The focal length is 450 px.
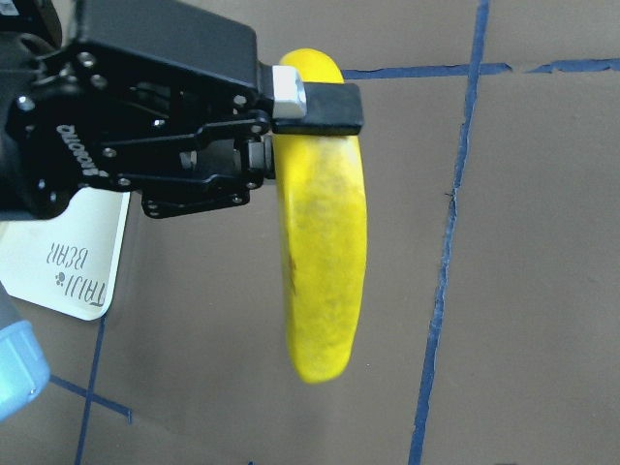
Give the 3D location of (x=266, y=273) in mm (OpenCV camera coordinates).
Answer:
(-46, 44, 460)

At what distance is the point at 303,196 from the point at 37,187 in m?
0.108

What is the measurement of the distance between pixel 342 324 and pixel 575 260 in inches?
8.86

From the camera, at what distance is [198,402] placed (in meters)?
0.482

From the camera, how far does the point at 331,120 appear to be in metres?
0.184

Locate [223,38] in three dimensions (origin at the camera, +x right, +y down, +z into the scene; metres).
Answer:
(-0.032, -0.070, 0.162)

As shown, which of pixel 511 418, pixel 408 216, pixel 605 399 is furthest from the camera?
pixel 408 216

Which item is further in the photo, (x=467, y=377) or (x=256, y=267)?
(x=256, y=267)

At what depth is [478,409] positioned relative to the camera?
1.177 ft

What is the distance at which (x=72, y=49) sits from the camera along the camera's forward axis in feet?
0.472

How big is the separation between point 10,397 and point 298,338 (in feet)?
0.515

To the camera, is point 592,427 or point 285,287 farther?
point 592,427

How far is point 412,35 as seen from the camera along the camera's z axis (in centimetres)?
41.7

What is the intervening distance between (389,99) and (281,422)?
327mm

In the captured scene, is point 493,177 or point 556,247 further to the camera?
point 493,177

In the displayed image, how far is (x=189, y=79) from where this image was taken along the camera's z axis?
156mm

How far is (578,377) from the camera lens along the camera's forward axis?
1.084ft

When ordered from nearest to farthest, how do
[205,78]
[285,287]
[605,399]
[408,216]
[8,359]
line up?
[205,78], [285,287], [8,359], [605,399], [408,216]

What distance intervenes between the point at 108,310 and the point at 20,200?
42.0cm

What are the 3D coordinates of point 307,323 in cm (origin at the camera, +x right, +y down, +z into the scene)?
(-0.2, 4.4, 21.3)

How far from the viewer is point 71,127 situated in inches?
6.69

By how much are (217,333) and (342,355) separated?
0.939 feet

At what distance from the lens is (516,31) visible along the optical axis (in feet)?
1.231
